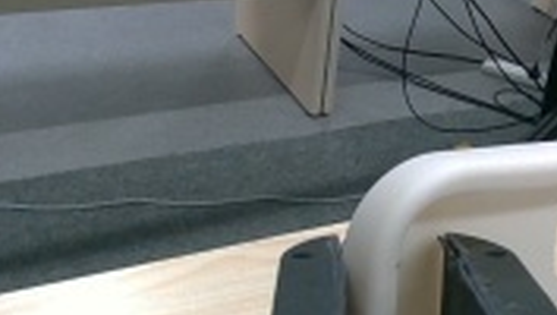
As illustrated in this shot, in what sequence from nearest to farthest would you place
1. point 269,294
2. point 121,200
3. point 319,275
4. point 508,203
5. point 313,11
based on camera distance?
point 319,275, point 508,203, point 269,294, point 121,200, point 313,11

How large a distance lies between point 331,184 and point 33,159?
0.689 meters

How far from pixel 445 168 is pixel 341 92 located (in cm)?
191.4

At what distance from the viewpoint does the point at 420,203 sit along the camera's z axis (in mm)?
104

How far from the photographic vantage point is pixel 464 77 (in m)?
2.112

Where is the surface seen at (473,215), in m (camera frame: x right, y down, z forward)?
(0.035, 0.010, 0.121)

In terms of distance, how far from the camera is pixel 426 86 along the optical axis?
206.4cm

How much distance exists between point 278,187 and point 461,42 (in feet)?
3.004

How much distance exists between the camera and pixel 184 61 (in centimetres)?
212.8

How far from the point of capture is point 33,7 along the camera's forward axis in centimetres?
152.3

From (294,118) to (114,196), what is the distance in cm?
55.9

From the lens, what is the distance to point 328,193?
158.2 centimetres

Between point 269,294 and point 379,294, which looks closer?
point 379,294

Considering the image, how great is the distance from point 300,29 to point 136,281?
1.559 meters

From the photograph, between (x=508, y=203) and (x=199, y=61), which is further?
(x=199, y=61)

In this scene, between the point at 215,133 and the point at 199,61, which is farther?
the point at 199,61

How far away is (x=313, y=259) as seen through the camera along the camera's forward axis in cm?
10.4

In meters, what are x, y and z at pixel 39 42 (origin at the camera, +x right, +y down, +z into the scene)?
(-0.709, -0.335, 2.171)

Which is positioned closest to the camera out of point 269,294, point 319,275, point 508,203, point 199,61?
point 319,275

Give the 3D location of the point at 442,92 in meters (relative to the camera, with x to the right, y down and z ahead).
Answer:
(0.488, -0.189, 2.039)

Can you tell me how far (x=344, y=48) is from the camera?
216.7 centimetres

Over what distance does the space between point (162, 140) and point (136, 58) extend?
1.554 feet

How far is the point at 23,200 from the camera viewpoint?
4.904 ft
